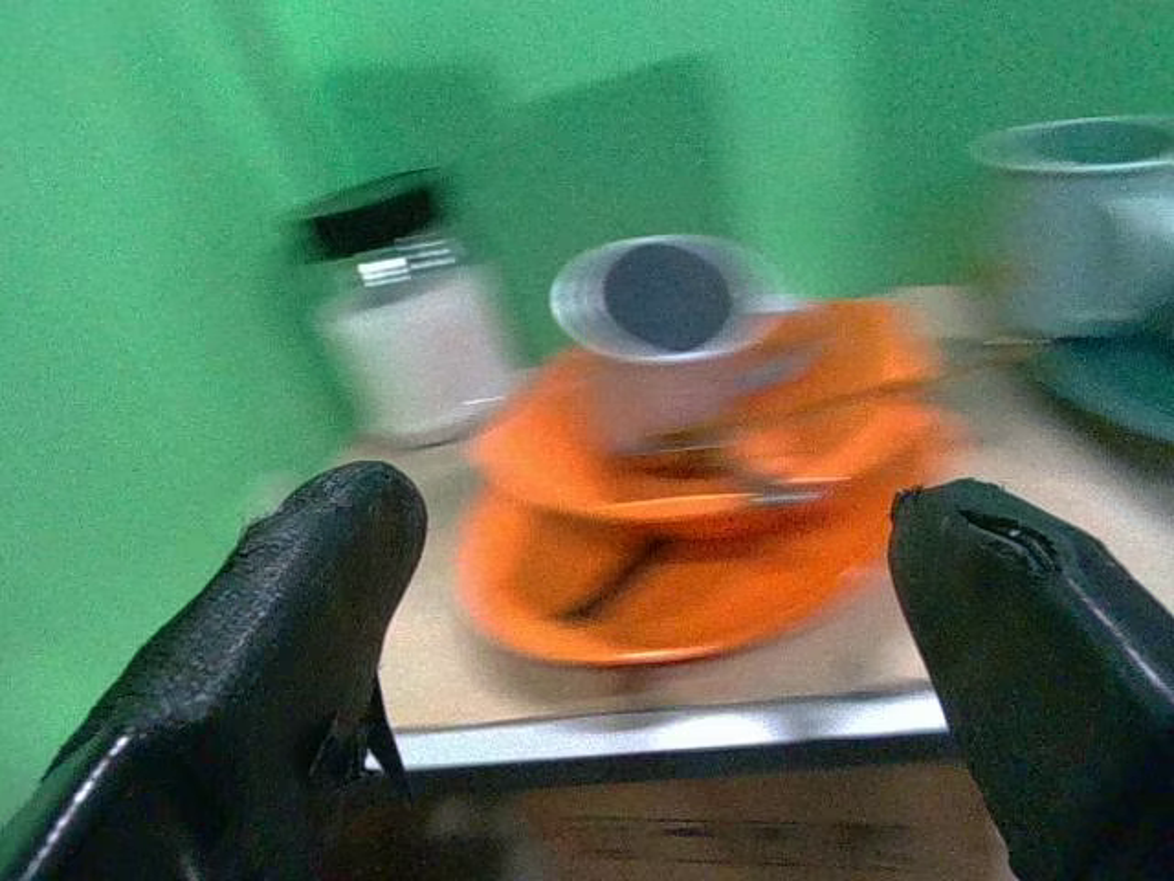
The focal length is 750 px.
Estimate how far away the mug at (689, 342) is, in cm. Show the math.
Actual span ≈ 8.9 cm
Endpoints: (655, 238), (714, 417)
Span in the image = √((714 − 655)² + (417 − 238)²) = 188 px
Depth = focal length × actual span / span in the image = 750 × 8.9 / 188 = 35.5 cm
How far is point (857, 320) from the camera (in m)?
0.344
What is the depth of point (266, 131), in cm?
46.2
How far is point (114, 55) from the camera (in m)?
0.382
